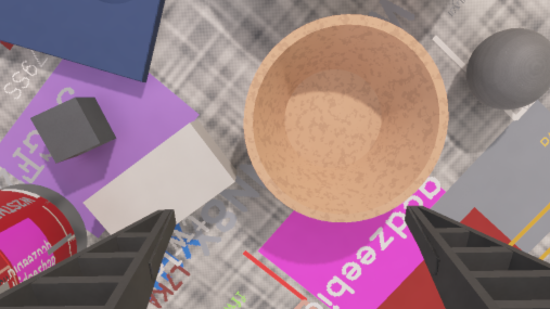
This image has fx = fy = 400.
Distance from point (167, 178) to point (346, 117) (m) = 0.107
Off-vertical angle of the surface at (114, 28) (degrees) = 90
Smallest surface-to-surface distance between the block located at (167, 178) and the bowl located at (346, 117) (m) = 0.017
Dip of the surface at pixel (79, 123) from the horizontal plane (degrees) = 0
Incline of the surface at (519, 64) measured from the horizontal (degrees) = 22
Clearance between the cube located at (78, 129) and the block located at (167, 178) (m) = 0.019
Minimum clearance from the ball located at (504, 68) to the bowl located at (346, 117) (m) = 0.029
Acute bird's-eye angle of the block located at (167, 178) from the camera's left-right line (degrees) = 36
